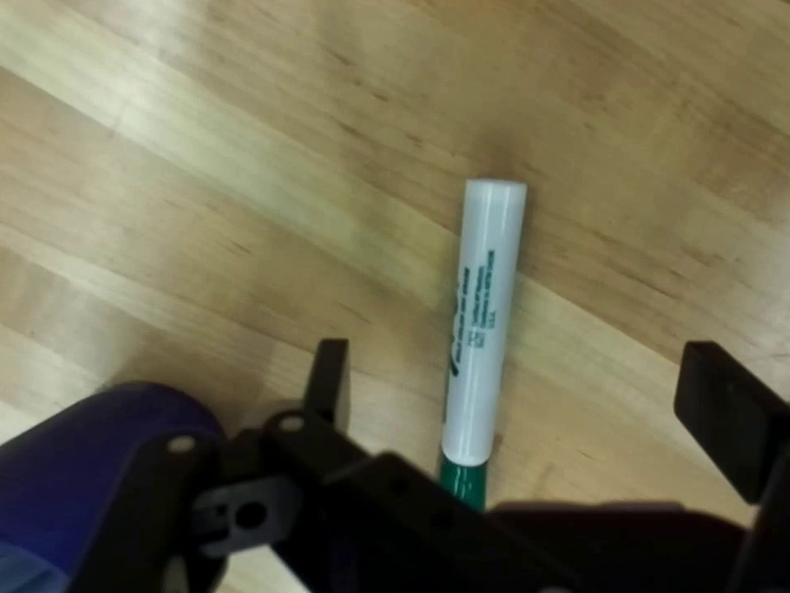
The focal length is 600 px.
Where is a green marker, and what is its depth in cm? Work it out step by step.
Pixel: (482, 322)
Edge pixels: (451, 340), (505, 347)
Size in the image = √((505 − 451)² + (347 − 340)²) = 54 px
Actual size ≈ 1.7 cm
Distance from the camera = focal length × actual size ÷ size in the image = 600 × 1.7 ÷ 54 = 18.9 cm
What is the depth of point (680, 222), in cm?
19.6
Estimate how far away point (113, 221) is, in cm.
20.2
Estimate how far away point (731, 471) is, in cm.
13.5
